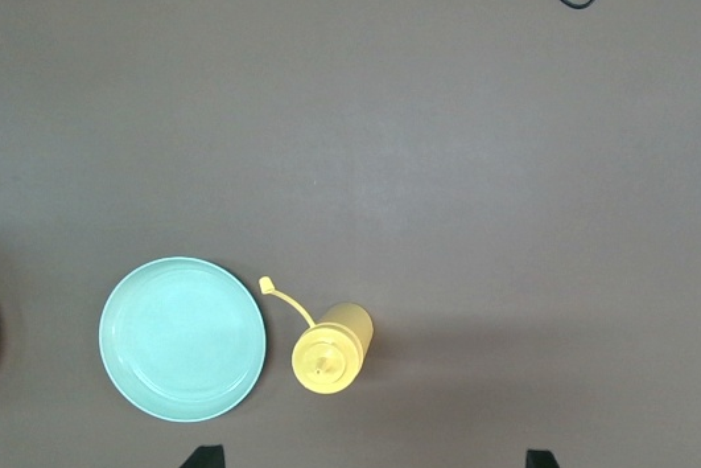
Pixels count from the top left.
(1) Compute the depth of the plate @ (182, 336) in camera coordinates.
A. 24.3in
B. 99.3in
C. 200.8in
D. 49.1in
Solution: A
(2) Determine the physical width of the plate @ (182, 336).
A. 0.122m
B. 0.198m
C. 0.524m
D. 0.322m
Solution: B
